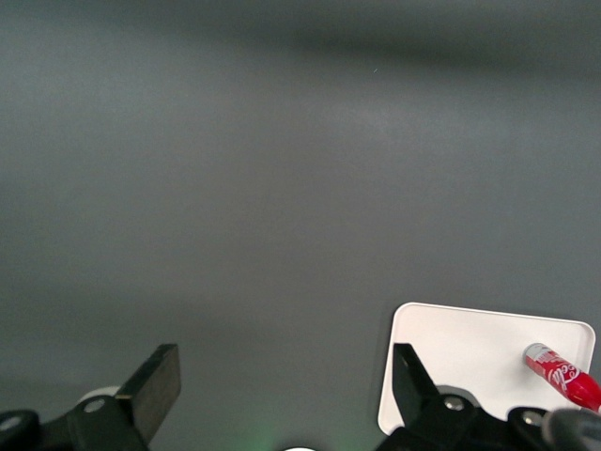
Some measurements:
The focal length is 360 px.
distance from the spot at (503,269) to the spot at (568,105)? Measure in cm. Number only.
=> 30.4
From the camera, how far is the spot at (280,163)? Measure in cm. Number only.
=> 62.8
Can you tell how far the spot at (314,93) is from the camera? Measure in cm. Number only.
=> 61.3
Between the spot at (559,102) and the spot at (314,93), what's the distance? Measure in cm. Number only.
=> 42.4
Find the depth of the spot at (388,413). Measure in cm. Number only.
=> 67.8
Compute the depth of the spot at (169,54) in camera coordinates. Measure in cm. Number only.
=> 60.4
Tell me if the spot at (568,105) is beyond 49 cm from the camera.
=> yes
